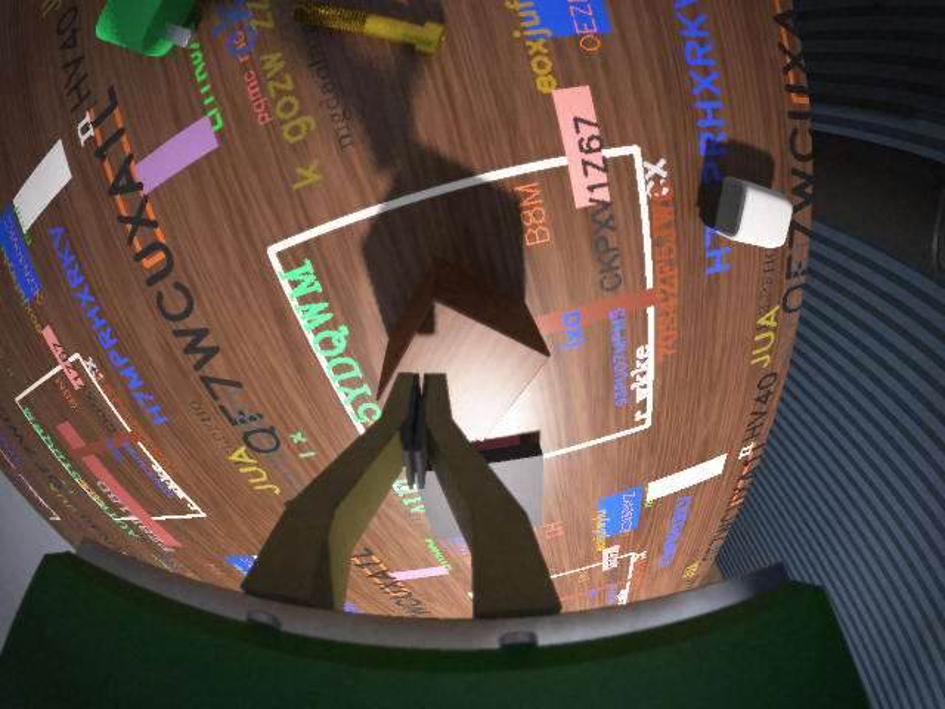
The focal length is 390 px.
How much left-right adjustment before the fingers are lined up with the plug near column 746, row 211, in inches?
5 in to the right
Ignoring left-right and up-down, how far ahead of the fingers along the tool axis is the bolt, in inches?
approx. 2 in
Would the tool's pointing direction hit within 1 in of the cube near column 465, row 344? Answer yes or no.
yes
left or right of the jaws: point column 564, row 84
right
Looking at the image, does the bolt sit to the right of the end effector? Answer yes or no.
no
Tell me the sideways distance I'd have to cover to line up with point column 117, row 179. I need it in inches.
5 in to the left
Could you estimate how far the tile near column 513, row 471 is from the fingertips of the gripper, in inches?
approx. 4 in
